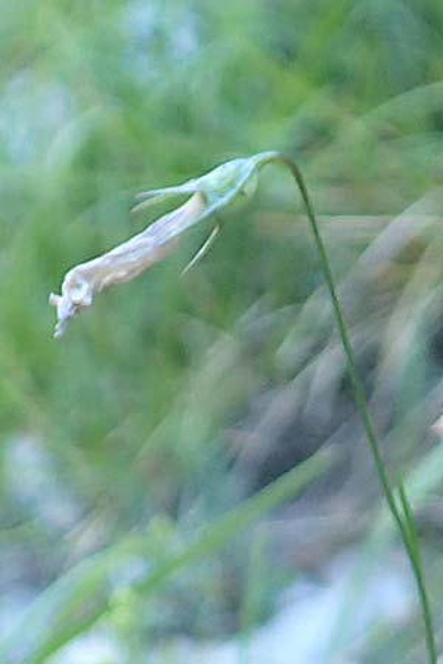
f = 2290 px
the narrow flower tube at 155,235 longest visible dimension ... 25 millimeters
